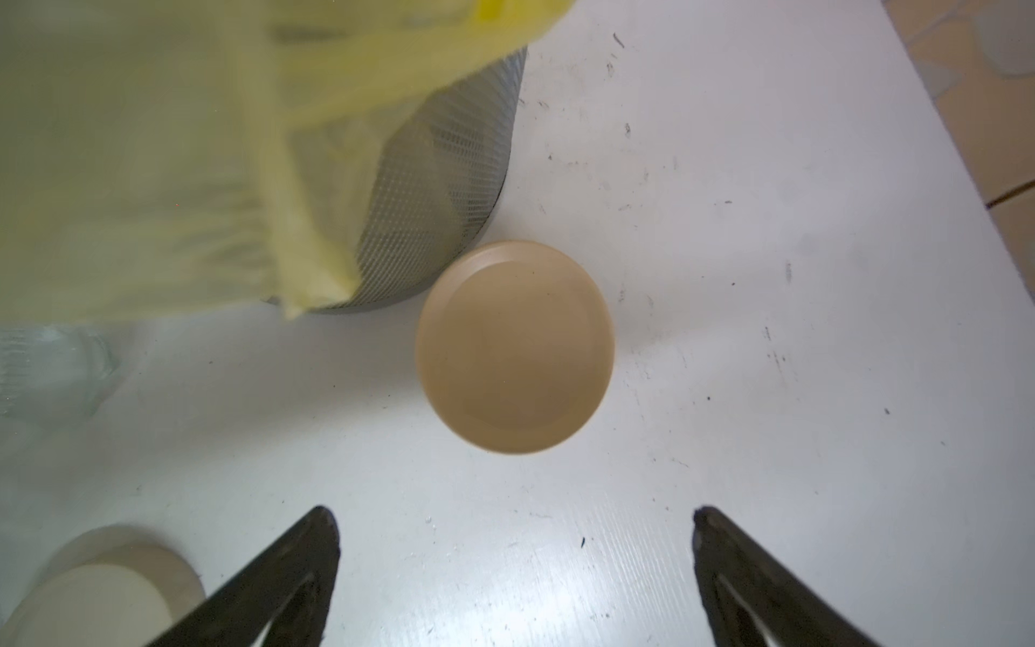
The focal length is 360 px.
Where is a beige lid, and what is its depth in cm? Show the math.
Pixel: (515, 333)
Edges: (416, 347), (613, 347)
Size in pixels = 613 - 416 = 197 px
True size ~ 8.0 cm
Depth = focal length * true size / size in pixels = 360 * 8.0 / 197 = 14.6 cm
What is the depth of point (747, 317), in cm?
23.8
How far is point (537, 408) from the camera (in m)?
0.145
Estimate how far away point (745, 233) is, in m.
0.247
